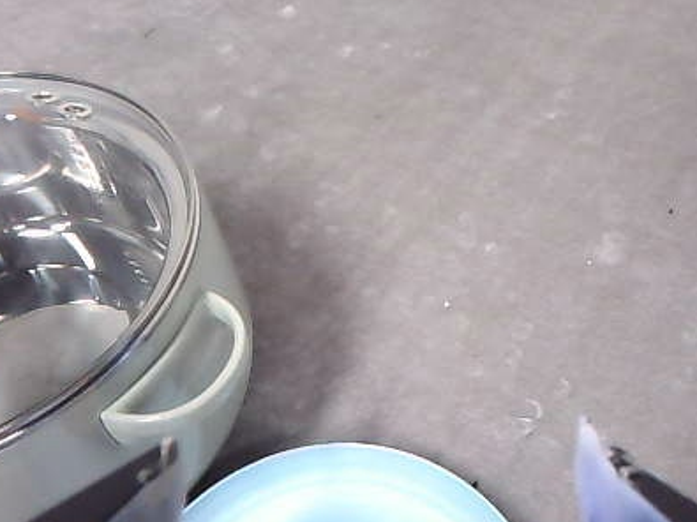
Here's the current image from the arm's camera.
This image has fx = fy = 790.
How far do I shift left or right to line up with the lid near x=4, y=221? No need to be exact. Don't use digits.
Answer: Two hundred twelve millimetres to the left
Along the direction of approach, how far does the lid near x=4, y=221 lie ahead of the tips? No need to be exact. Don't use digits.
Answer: Three hundred twenty millimetres
